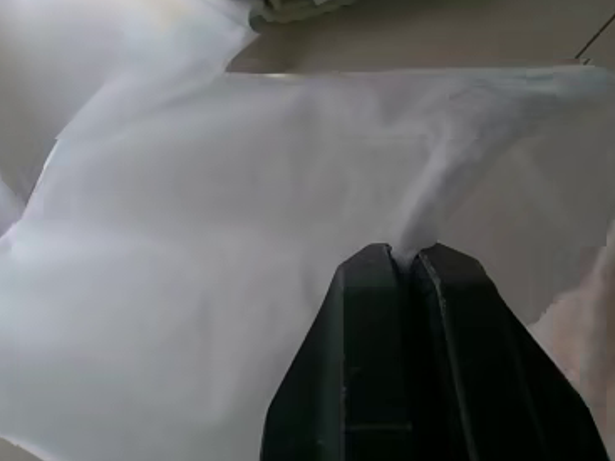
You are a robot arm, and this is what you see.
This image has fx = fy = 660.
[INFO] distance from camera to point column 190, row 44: 34.2 centimetres.
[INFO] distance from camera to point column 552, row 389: 6.5 centimetres.
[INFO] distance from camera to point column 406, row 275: 8.7 centimetres.
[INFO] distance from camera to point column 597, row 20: 30.4 centimetres.
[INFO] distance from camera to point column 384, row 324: 7.2 centimetres.
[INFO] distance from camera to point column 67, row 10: 36.4 centimetres.
